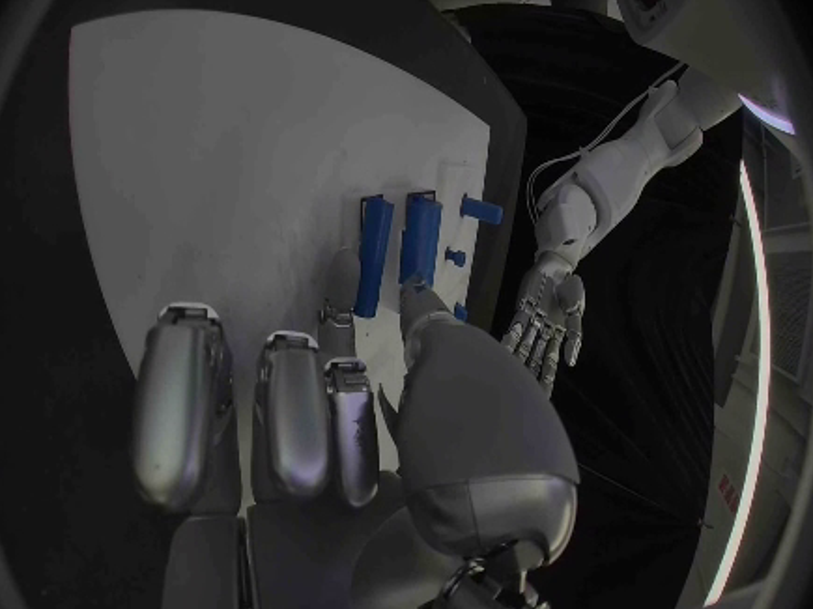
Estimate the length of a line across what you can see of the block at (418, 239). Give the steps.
Actual size ≈ 2.5 cm
Edges: (401, 238), (439, 242)
Size in the image = √((439 − 401)² + (242 − 238)²) = 38 px
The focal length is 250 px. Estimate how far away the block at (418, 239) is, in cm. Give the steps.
Distance from the camera = focal length × actual size / size in the image = 250 × 2.5 / 38 = 16.4 cm
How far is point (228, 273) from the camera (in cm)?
9.4
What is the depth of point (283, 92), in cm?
8.5
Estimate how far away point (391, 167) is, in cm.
15.4
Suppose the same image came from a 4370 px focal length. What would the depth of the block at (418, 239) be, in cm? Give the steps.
Distance from the camera = focal length × actual size / size in the image = 4370 × 2.5 / 38 = 287.5 cm
